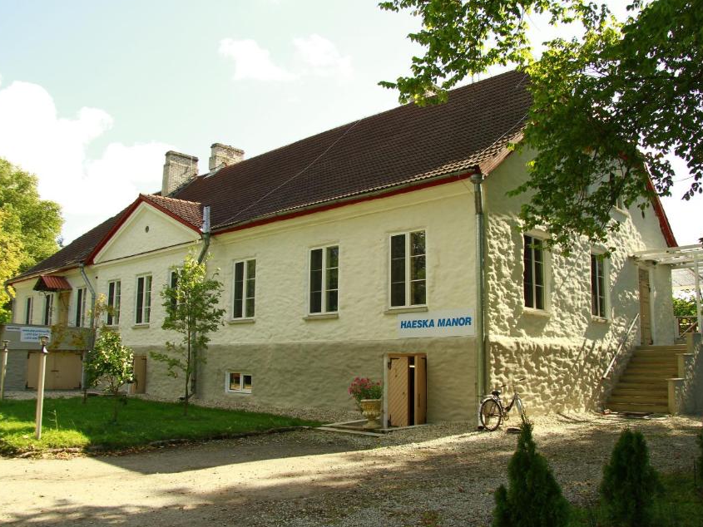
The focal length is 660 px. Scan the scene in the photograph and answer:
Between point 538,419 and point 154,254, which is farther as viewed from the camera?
point 154,254

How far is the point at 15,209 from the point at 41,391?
40865mm

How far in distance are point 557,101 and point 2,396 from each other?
16.1m

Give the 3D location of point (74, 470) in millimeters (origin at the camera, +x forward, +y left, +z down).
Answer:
(9575, 3988, 2978)

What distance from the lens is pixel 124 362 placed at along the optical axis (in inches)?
532

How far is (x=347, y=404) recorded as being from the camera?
1566cm

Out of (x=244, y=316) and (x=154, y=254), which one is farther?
(x=154, y=254)

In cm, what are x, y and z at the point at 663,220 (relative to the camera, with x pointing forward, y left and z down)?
(2165, -1025, -141)

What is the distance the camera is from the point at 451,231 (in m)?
14.2

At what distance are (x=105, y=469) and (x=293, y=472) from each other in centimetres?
278

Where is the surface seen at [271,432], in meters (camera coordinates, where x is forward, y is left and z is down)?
(13.13, 1.58, 3.36)

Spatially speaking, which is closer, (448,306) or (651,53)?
(651,53)

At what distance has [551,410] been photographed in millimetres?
15079

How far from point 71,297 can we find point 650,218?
75.6 ft

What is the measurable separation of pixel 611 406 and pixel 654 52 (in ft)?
33.7

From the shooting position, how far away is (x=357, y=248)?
16067 mm

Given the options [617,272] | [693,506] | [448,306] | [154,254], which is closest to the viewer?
[693,506]

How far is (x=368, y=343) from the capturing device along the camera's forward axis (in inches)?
607

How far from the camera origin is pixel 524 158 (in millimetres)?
15602

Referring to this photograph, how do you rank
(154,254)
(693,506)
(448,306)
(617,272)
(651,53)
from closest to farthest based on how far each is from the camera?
1. (693,506)
2. (651,53)
3. (448,306)
4. (617,272)
5. (154,254)

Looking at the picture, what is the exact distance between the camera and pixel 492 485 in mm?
8095

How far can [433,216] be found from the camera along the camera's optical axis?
14588 millimetres

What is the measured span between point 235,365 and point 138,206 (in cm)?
770
